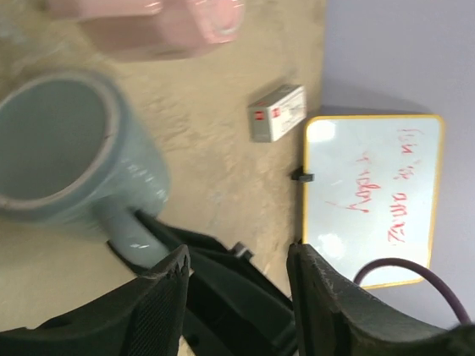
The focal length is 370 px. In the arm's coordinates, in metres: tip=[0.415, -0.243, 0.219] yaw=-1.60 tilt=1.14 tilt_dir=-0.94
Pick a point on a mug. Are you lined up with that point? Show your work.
Mug: at (54, 153)
Spot straight below the gripper: (82, 210)
Gap right in the image ≈ 0.003 m
Gap up in the image ≈ 0.029 m
Image right, in the arm's axes = (cos(yaw), sin(yaw)) = (cos(-1.60), sin(-1.60)) = (-0.029, -1.000)
Image up, in the arm's axes = (-sin(yaw), cos(yaw)) = (1.000, -0.029)
Move = gap right × image right + gap up × image up = 0.003 × (-0.029, -1.000) + 0.029 × (1.000, -0.029) = (0.029, -0.004) m
Goal = tip + move = (0.415, -0.243) + (0.029, -0.004) = (0.444, -0.247) m
Length of the move = √(0.029² + (-0.004)²) = 0.029 m
Lined up (within 0.02 m)? 0.029 ≥ 0.02, so no
